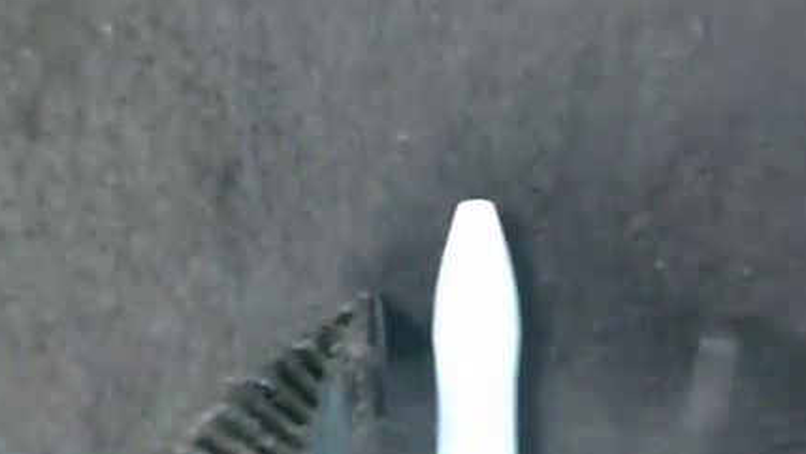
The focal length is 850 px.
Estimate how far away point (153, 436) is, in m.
0.125
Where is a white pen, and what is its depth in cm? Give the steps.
Pixel: (477, 417)
Opposite edges: (435, 438), (516, 438)
Span in the image = 516 − 435 = 81 px
Physical span ≈ 1.1 cm
Distance from the camera = focal length × physical span / span in the image = 850 × 1.1 / 81 = 11.5 cm
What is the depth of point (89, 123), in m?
0.114
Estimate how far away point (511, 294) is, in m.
0.116
